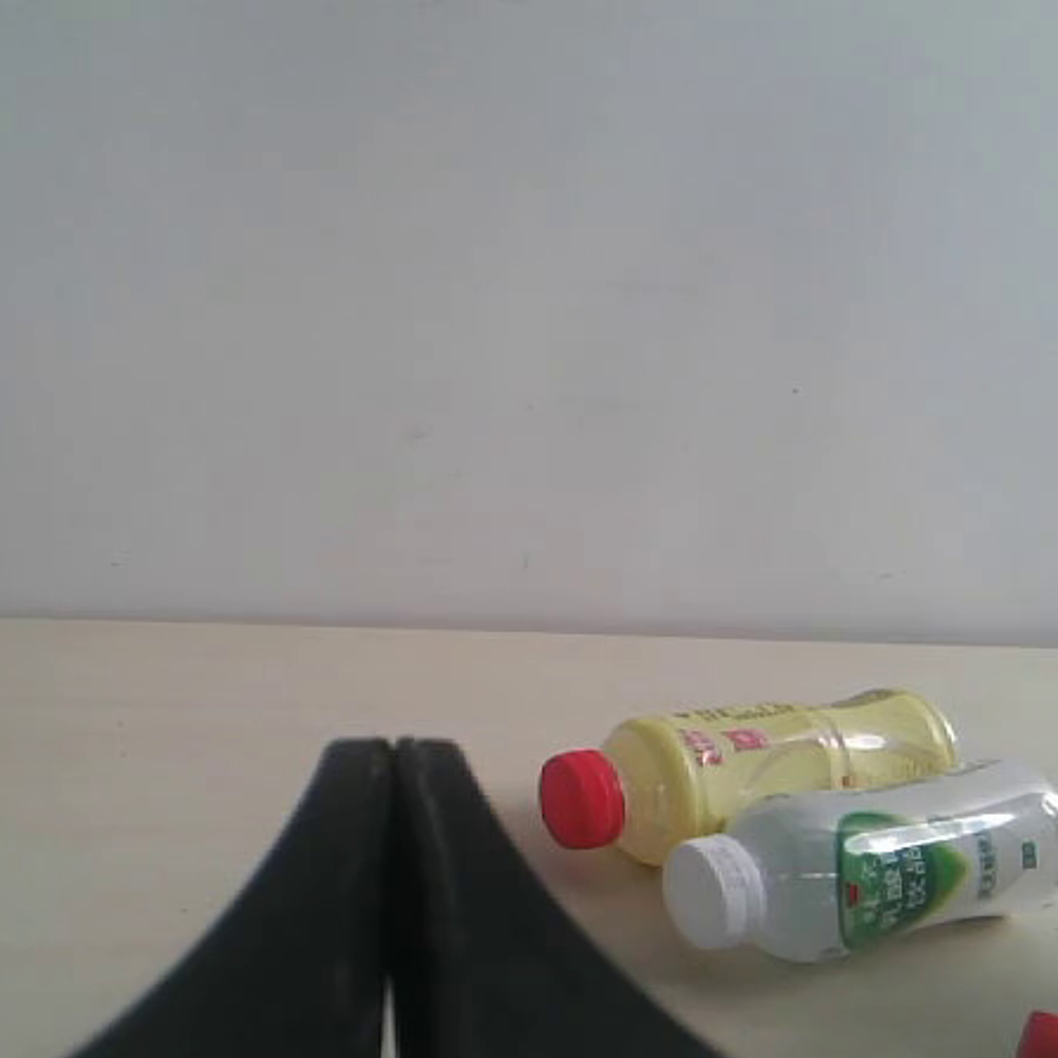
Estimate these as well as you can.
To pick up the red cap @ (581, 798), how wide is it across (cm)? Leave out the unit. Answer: 3.8
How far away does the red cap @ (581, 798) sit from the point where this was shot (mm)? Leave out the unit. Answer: 491
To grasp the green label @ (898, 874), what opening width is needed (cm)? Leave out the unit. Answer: 4.1
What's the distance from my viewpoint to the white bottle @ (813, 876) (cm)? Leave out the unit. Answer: 43.6
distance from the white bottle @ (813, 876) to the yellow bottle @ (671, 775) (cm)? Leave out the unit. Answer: 7.1
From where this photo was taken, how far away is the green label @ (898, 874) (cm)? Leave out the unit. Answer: 44.6
